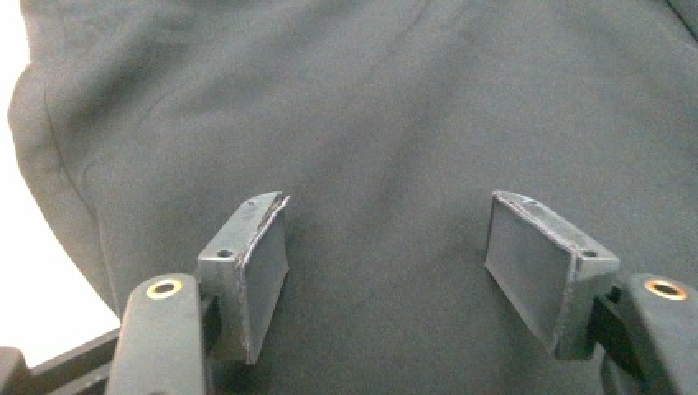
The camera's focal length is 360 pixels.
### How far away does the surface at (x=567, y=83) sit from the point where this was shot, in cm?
approximately 15.7 centimetres

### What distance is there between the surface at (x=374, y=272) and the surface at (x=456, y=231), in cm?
approximately 2.9 centimetres

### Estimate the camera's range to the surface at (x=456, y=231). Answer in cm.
approximately 10.8 centimetres

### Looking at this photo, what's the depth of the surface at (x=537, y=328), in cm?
approximately 7.6 centimetres

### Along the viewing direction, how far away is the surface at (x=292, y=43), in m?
approximately 0.162 metres

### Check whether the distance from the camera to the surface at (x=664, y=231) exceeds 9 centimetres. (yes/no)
yes

